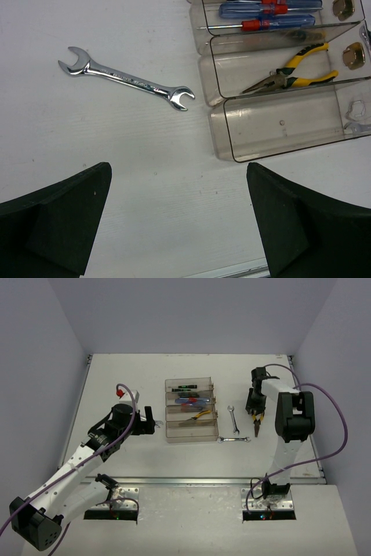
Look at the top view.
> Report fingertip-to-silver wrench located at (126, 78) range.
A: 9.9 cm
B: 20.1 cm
B
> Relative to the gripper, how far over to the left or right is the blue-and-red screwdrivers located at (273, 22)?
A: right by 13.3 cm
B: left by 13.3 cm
A
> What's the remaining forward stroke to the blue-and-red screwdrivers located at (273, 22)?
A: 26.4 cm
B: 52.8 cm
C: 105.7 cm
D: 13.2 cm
A
